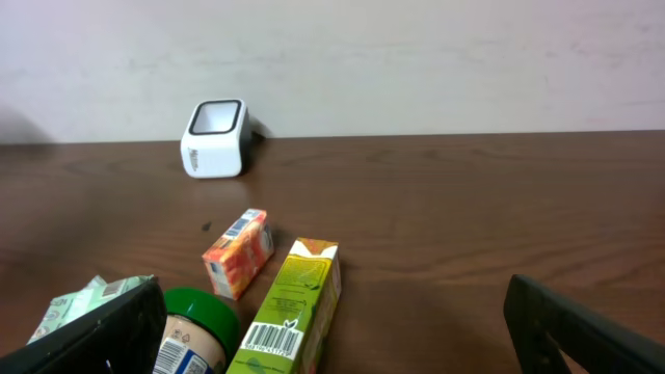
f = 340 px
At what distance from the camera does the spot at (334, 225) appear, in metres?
about 0.392 m

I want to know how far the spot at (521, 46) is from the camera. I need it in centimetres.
about 51.2 cm

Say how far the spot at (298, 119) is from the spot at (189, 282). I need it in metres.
about 0.362 m

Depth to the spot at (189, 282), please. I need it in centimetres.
about 32.9 cm

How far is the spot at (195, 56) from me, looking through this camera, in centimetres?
about 56.6 cm

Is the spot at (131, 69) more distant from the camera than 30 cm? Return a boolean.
true

